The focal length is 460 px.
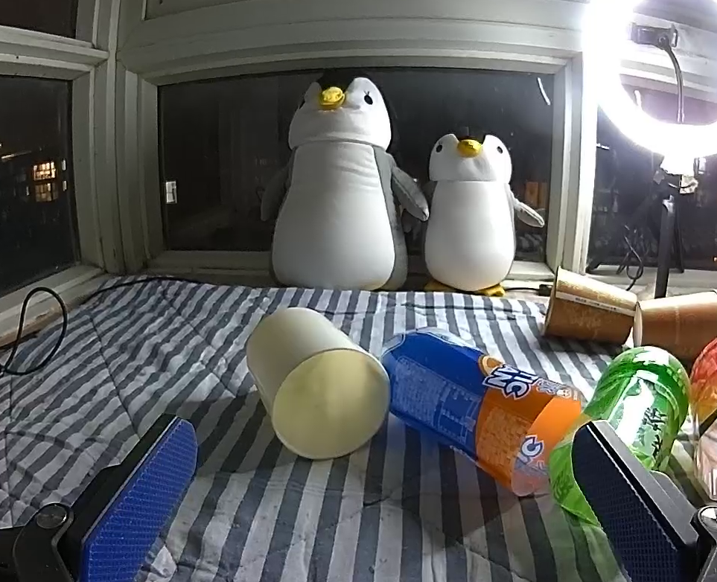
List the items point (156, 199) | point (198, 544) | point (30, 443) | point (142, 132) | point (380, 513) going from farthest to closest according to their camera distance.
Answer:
point (156, 199), point (142, 132), point (30, 443), point (380, 513), point (198, 544)

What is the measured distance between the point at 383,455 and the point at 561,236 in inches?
18.63

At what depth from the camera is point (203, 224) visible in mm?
727

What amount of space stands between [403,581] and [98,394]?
0.274 m

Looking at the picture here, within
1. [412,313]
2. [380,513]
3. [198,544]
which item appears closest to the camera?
[198,544]

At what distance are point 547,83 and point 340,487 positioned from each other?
59.5 centimetres

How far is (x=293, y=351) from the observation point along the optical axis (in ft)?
0.846

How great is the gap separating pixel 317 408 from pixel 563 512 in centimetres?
14.8

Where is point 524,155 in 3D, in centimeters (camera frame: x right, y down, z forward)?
(23.9, -19.6, 61.4)

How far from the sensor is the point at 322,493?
0.764ft

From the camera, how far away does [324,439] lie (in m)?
0.259

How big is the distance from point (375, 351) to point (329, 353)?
6.36 inches

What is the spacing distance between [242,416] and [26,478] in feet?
0.525

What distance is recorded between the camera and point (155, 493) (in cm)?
8.7

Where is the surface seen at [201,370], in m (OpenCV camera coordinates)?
(-0.132, 0.066, 0.366)

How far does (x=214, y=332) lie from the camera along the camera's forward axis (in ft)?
1.426

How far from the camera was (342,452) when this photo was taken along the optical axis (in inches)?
10.46

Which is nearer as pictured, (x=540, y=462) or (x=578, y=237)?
(x=540, y=462)

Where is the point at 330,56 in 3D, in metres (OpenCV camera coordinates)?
(-0.042, -0.325, 0.579)

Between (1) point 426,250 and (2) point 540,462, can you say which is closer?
(2) point 540,462

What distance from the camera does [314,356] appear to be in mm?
245

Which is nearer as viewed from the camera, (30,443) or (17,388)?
(30,443)

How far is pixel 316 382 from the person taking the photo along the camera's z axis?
0.814ft
